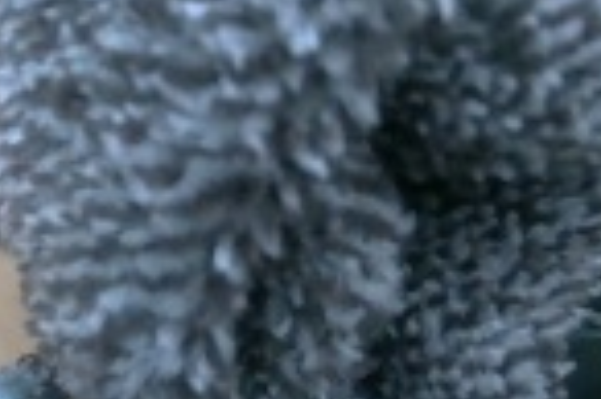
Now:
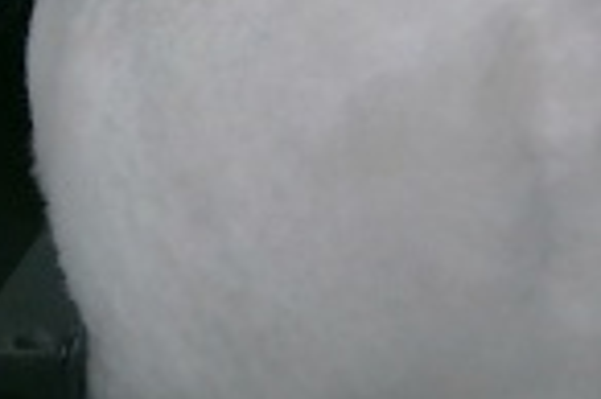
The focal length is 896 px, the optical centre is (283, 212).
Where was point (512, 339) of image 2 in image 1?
out of view
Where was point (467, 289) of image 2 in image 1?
out of view
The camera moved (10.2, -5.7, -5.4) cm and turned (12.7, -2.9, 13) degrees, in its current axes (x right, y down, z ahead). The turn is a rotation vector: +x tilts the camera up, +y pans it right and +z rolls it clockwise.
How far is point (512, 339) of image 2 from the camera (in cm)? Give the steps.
Same point in image 1: out of view, so can't triangulate
Depth by eye ~ 6.2 cm
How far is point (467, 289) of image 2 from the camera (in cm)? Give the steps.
Same point in image 1: out of view, so can't triangulate
Depth by eye ~ 6.2 cm
